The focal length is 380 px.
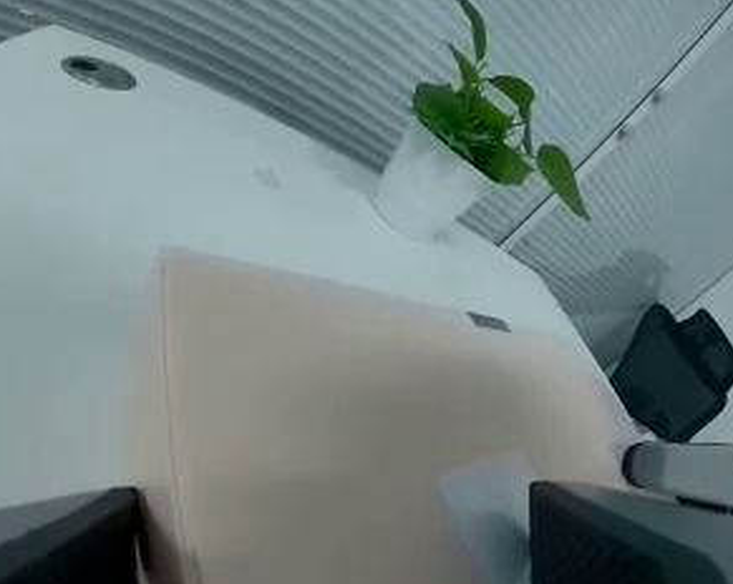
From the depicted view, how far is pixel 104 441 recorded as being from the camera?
4.28 inches

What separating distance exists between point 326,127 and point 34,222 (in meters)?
0.509

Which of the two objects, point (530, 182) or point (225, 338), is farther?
point (530, 182)

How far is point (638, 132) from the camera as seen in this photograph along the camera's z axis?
0.682 meters

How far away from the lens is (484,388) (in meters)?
0.117

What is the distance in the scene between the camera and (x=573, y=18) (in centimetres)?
51.6

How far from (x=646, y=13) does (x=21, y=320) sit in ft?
2.973

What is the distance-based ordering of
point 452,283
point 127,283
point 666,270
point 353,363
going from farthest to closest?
1. point 666,270
2. point 452,283
3. point 127,283
4. point 353,363

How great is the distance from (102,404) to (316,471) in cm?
9.6

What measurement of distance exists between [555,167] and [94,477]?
1.283 ft

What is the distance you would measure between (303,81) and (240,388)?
56.9cm

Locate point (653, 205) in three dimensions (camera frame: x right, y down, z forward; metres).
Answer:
(0.741, -0.230, 0.848)

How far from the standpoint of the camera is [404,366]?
0.346 feet

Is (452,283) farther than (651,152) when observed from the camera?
No

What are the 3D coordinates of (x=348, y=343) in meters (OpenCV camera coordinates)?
(-0.005, 0.014, 0.101)

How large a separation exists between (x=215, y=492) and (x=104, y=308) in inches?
4.54

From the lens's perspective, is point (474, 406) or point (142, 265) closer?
point (474, 406)

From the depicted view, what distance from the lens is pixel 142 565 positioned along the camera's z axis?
6.7cm

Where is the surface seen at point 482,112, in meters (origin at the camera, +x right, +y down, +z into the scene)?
(0.114, -0.178, 0.350)

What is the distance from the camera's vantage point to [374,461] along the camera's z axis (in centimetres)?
8.2

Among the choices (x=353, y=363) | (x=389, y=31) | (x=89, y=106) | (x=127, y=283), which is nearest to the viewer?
(x=353, y=363)

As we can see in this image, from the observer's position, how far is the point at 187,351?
7.6 cm

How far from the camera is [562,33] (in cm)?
53.4
